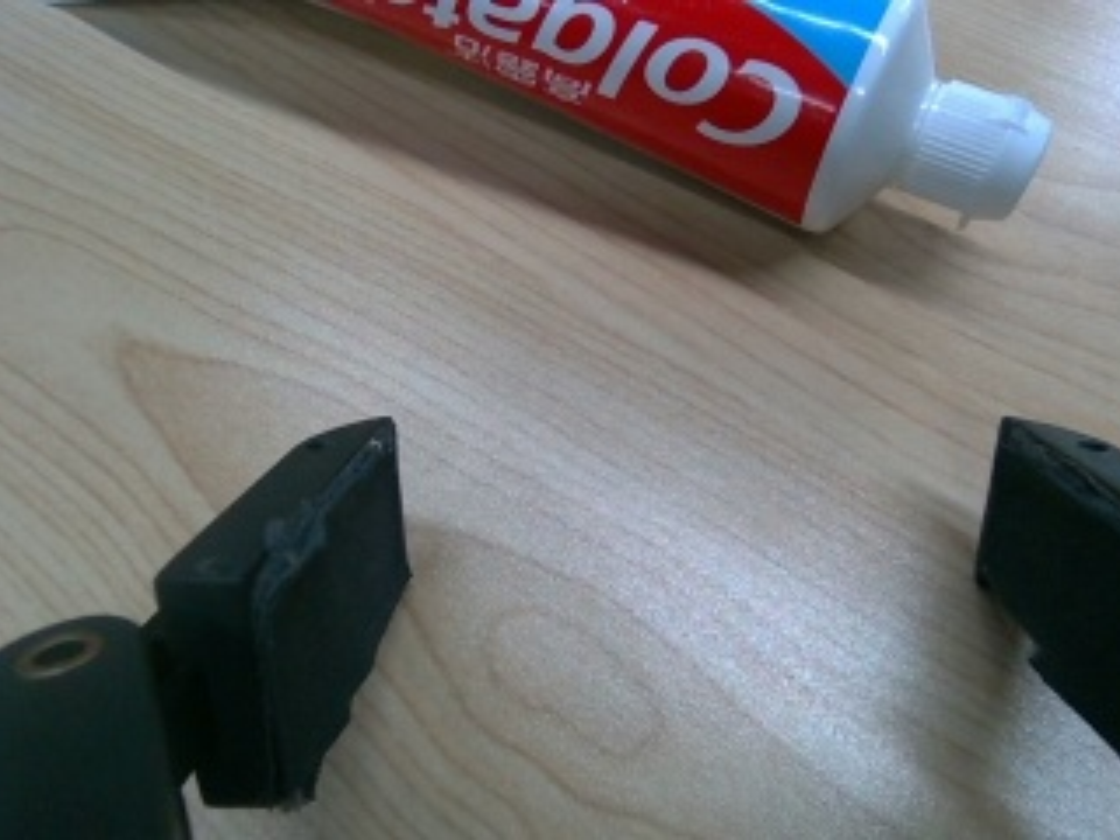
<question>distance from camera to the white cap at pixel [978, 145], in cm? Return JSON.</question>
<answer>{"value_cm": 10.9}</answer>
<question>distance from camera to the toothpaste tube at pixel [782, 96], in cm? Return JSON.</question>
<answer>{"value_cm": 10.6}</answer>
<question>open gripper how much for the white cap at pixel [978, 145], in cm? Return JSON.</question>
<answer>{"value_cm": 1.7}</answer>
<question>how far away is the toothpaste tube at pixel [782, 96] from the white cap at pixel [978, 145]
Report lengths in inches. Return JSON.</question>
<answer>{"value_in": 1.2}</answer>
